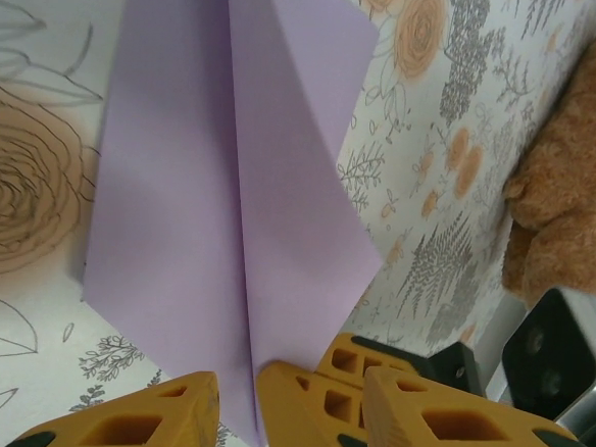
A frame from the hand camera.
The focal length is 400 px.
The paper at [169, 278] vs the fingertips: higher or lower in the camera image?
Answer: Higher
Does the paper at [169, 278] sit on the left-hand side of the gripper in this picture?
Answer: Yep
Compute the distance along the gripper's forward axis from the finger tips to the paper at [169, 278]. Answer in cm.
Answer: 3.8 centimetres
